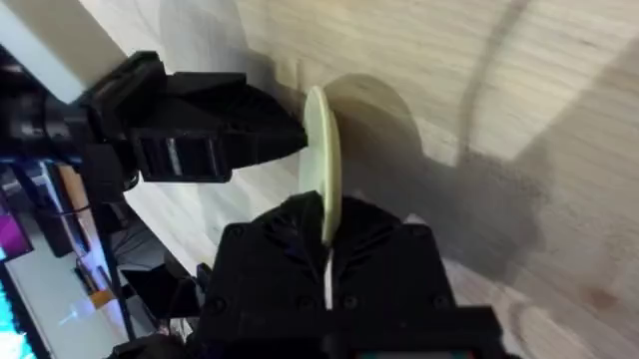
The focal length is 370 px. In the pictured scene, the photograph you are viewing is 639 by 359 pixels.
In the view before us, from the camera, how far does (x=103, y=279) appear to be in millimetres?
1782

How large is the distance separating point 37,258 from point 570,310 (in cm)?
320.0

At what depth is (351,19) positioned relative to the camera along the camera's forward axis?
20.0cm

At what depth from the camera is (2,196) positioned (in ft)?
5.756

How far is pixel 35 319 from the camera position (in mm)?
2346

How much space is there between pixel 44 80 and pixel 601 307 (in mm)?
303

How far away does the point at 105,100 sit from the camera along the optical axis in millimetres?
194

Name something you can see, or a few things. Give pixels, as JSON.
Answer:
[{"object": "plate", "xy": [321, 171]}]

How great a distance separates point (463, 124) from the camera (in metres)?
0.178

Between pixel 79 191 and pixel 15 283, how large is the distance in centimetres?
151.8

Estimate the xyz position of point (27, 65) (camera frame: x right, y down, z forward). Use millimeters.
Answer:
(-159, -59, 196)

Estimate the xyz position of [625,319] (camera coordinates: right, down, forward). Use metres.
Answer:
(0.132, 0.064, 0.160)

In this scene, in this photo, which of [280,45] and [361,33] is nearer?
[361,33]

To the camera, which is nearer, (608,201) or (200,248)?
(608,201)

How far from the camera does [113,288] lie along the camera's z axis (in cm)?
173.2

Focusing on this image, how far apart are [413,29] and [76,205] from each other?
1.857 metres

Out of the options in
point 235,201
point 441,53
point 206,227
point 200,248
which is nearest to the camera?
point 441,53

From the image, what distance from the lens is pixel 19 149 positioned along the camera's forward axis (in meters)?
0.229
